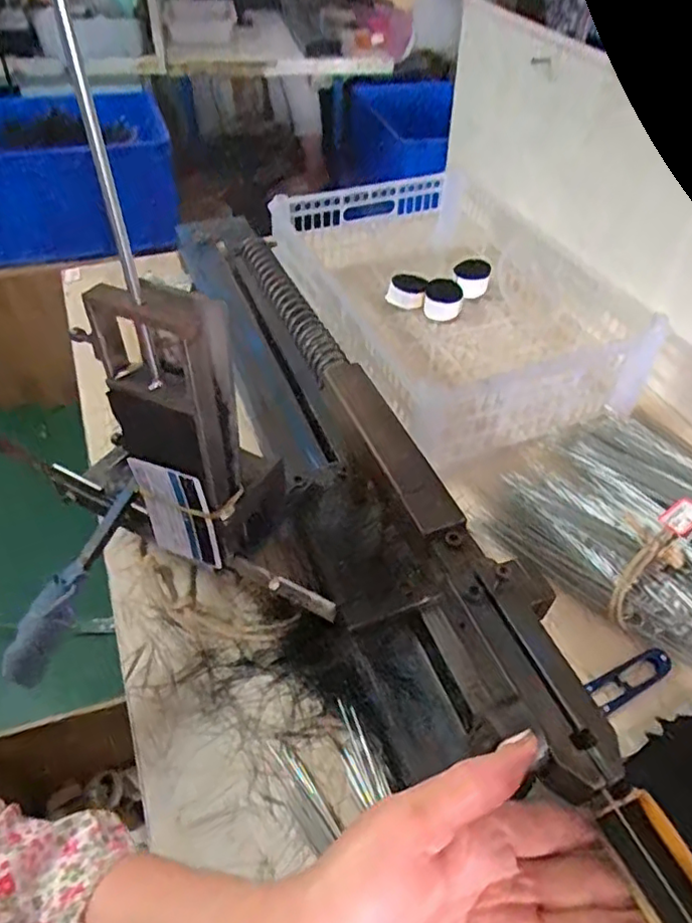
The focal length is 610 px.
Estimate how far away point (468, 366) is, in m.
0.63
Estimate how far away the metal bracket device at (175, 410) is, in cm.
37.4
